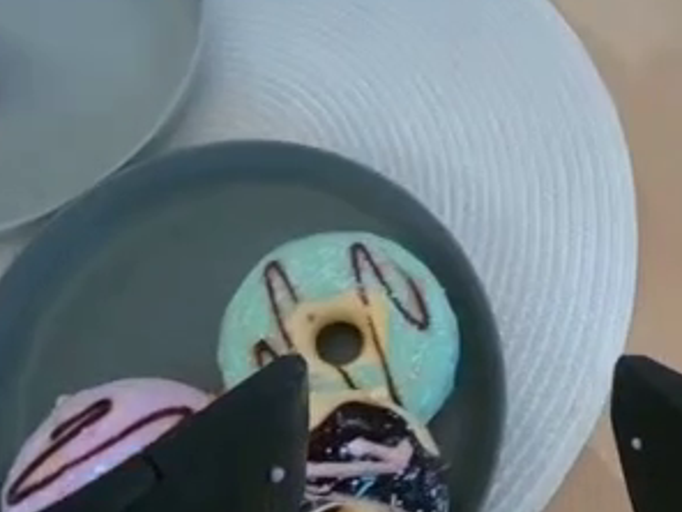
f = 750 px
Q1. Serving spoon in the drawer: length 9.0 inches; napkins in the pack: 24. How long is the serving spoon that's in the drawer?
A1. 9.0 inches

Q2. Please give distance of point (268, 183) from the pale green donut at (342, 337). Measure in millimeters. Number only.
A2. 79

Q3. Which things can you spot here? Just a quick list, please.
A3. Donuts, plates, a placemat, gripper jaws

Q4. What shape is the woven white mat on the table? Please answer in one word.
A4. Round

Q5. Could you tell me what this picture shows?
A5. A robot gripper's dark jaws reach over a grey plate of decorated donuts set on a pale woven placemat.

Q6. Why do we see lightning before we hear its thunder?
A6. Light travels much faster than sound, so the flash reaches us first.

